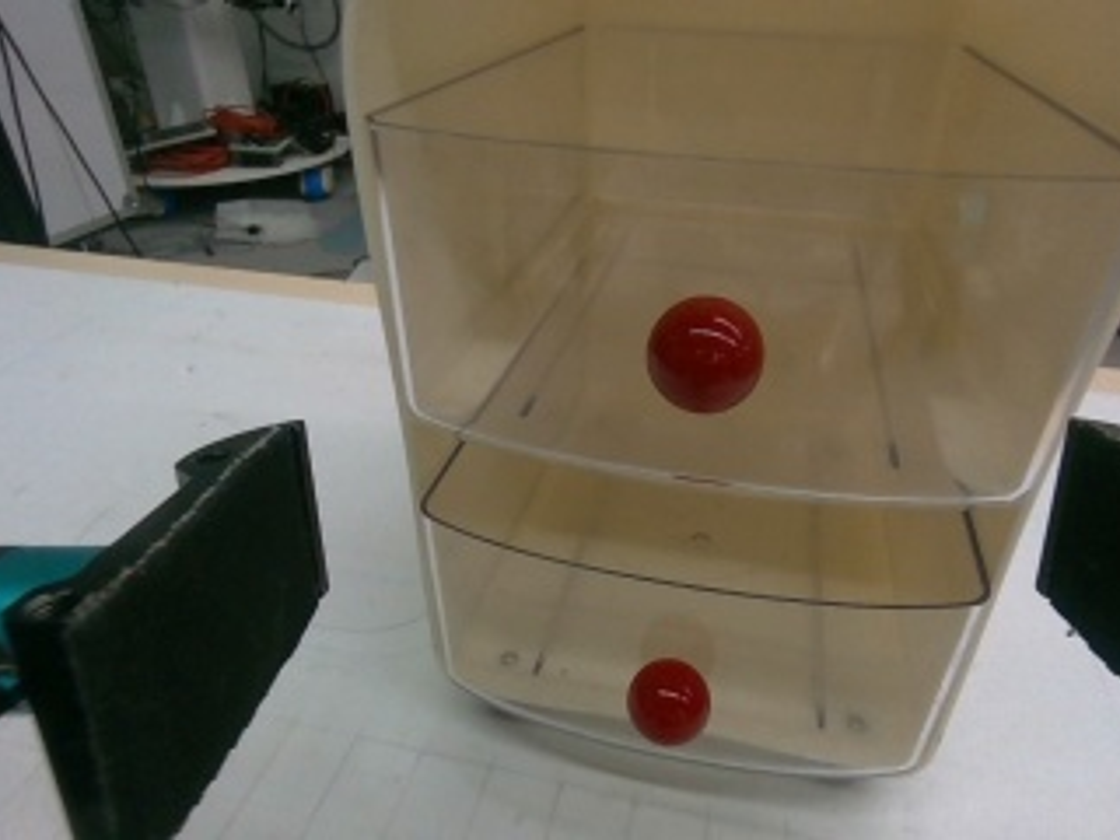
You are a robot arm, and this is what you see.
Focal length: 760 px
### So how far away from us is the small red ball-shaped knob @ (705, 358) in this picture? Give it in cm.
10.8 cm

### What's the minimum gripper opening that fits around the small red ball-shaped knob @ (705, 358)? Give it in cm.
1.6 cm

